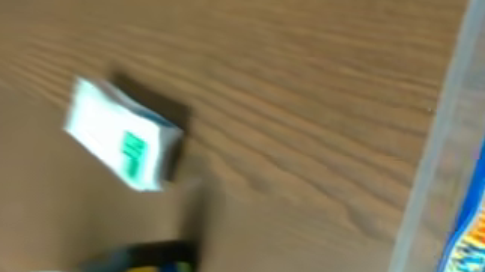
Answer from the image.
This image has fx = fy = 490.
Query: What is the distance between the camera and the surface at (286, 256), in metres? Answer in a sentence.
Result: It's about 0.307 m away.
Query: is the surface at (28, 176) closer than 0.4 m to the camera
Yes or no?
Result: no
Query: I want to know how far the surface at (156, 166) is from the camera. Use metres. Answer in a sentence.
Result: I'd estimate 0.367 m.
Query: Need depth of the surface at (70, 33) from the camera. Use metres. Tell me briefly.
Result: 0.530 m from the camera.
